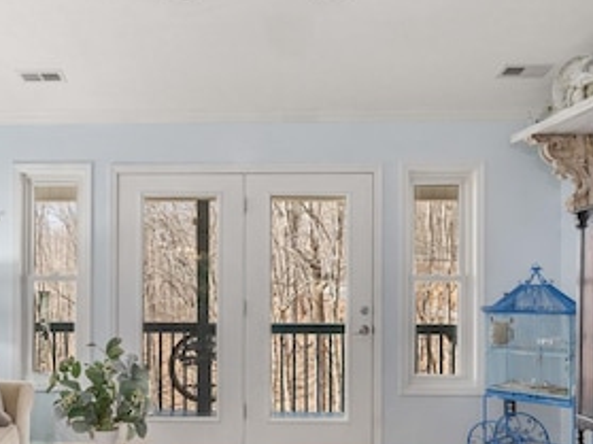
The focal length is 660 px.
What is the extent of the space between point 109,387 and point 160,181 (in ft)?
8.26

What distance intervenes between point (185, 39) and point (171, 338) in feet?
6.47

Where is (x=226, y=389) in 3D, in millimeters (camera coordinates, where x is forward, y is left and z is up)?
(4496, 492, -1171)

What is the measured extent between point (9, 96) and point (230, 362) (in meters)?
2.33

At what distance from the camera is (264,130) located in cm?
465

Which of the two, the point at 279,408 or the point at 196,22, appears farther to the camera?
the point at 279,408

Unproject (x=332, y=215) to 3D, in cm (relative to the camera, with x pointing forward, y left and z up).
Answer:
(470, -23, 3)

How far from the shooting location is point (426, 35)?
13.0 ft

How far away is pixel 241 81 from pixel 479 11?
4.61ft

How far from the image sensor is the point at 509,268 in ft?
15.3

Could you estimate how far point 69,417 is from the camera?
2.21 m

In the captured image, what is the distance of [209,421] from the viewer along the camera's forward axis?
447 cm

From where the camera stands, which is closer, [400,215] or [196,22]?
[196,22]

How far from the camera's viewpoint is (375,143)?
15.5 feet

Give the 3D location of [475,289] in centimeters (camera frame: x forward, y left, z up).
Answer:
(468, -118, -48)

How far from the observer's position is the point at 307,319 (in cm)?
461

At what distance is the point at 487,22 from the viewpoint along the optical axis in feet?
12.7

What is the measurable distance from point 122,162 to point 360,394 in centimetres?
229

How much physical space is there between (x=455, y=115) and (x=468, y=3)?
3.68 feet

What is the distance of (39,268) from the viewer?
14.9 ft

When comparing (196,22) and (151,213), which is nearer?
(196,22)
